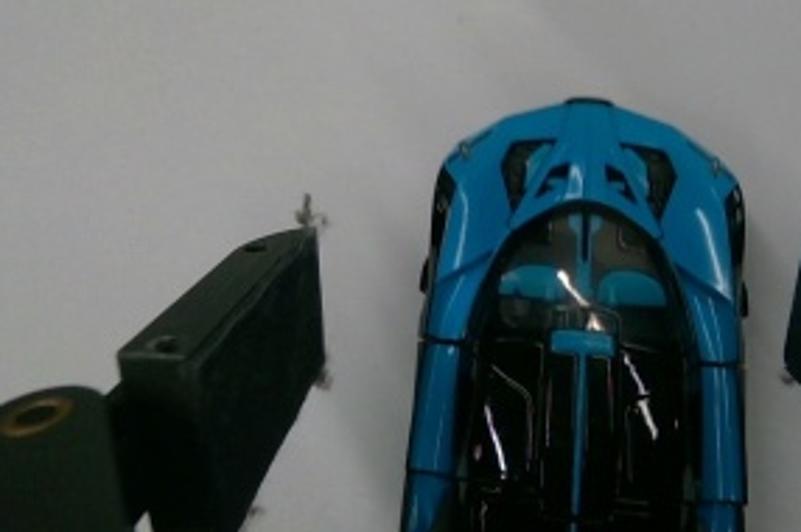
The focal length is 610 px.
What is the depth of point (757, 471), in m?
0.132
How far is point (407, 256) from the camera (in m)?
0.153
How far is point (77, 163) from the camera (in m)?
0.168
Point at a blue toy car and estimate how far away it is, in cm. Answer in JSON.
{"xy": [575, 432], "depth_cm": 10.9}
